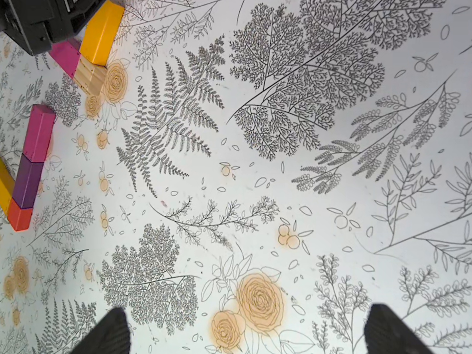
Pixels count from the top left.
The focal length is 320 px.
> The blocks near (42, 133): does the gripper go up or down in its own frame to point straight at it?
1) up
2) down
2
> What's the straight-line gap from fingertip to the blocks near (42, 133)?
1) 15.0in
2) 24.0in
1
